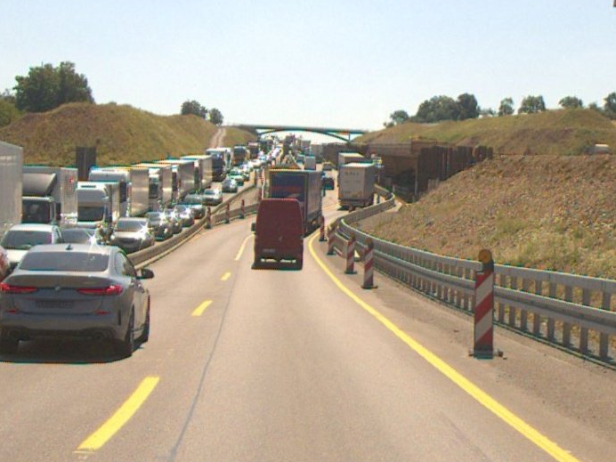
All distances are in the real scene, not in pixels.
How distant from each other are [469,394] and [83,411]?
4.45 m

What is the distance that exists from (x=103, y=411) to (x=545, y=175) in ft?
200

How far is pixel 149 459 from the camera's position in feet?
33.6

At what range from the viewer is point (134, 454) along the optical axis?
34.1 ft

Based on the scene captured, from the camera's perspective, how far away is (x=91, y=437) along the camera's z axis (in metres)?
11.2

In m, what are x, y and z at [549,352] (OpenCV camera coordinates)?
(3.65, 1.75, 21.71)

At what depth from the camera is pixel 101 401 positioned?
13.8 meters

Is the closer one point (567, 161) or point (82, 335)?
point (82, 335)

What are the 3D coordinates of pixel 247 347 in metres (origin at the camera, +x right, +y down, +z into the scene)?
(-0.89, 1.62, 20.92)

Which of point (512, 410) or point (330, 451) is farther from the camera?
point (512, 410)

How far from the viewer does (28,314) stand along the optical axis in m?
17.1

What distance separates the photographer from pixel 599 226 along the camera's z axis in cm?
5085

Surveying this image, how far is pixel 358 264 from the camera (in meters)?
54.7

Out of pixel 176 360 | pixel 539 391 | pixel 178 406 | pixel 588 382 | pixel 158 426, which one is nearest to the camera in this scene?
pixel 158 426

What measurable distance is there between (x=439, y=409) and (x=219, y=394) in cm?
231

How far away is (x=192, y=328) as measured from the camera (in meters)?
24.7

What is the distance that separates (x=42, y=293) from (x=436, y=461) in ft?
27.0

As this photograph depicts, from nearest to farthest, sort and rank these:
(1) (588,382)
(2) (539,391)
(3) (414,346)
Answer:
(2) (539,391) → (1) (588,382) → (3) (414,346)

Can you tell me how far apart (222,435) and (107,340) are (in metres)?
6.33

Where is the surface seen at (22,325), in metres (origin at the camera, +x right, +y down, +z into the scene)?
(-3.45, 1.08, 17.37)

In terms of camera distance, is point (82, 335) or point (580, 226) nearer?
point (82, 335)

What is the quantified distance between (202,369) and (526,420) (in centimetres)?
536

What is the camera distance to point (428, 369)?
18.2 metres
